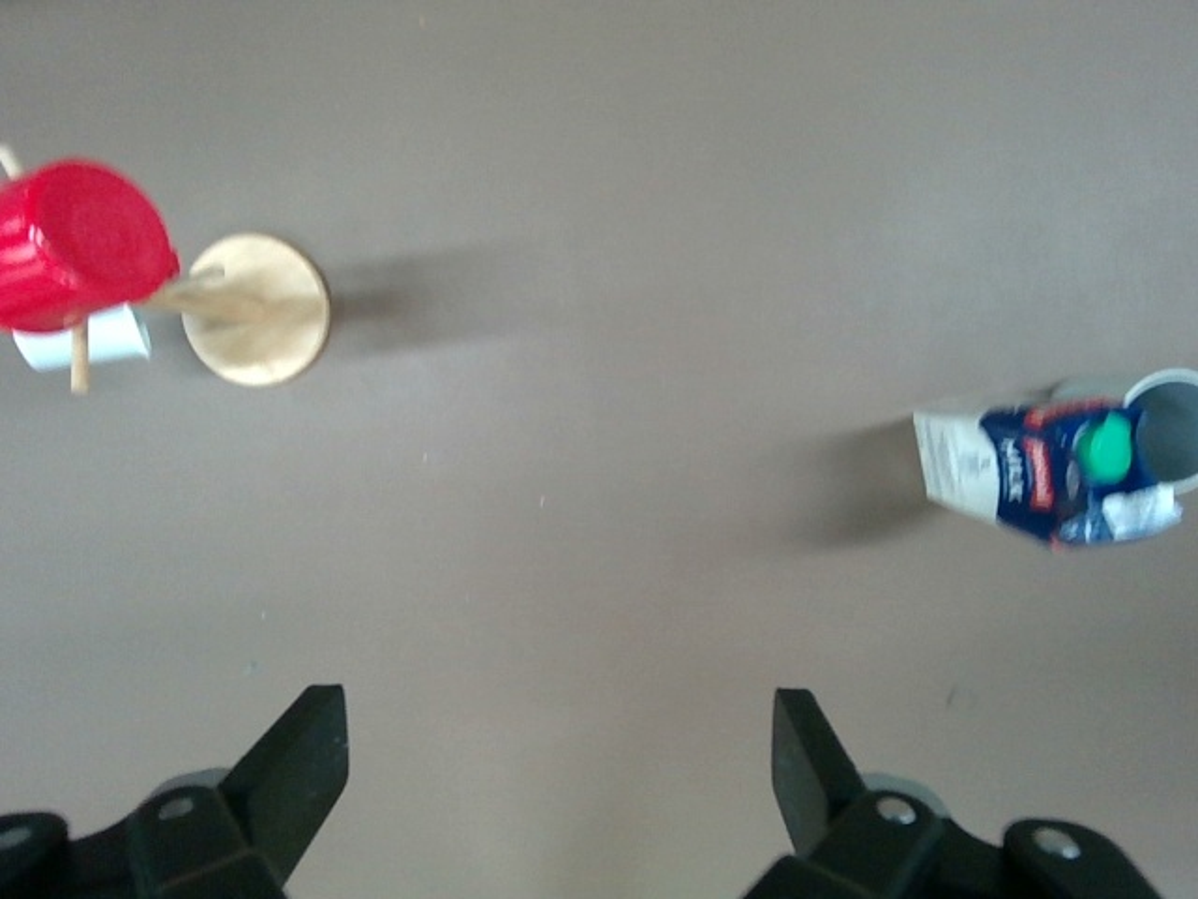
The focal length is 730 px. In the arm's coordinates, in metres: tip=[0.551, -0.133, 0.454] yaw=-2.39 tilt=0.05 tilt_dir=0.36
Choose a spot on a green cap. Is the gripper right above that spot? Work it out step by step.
Green cap: at (1105, 444)
Going straight down, the gripper lands at: (617, 492)
Offset right in the picture: about 0.287 m
Offset up in the picture: about 0.046 m
Picture right, in the arm's axes = (cos(yaw), sin(yaw)) = (cos(-2.39), sin(-2.39)) = (-0.731, -0.683)
Picture up, in the arm's axes = (-sin(yaw), cos(yaw)) = (0.683, -0.731)
Move = offset right * picture right + offset up * picture up = 0.287 * (-0.731, -0.683) + 0.046 * (0.683, -0.731) = (-0.178, -0.230) m
Goal = tip + move = (0.551, -0.133) + (-0.178, -0.230) = (0.373, -0.363) m
Distance to move = sqrt((-0.178)^2 + (-0.230)^2) = 0.291 m
Lined up (within 0.02 m)? 0.291 >= 0.02, so no
